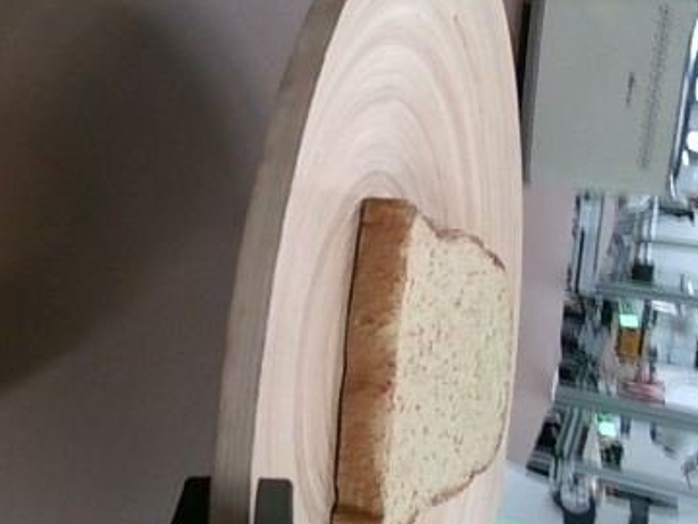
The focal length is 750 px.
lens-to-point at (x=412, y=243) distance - 25.0 cm.
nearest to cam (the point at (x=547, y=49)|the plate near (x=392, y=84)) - The plate near (x=392, y=84).
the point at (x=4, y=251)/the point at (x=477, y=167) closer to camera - The point at (x=4, y=251).
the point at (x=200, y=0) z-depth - 29.6 cm.
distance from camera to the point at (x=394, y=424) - 24.7 cm.
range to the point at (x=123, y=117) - 26.2 cm.
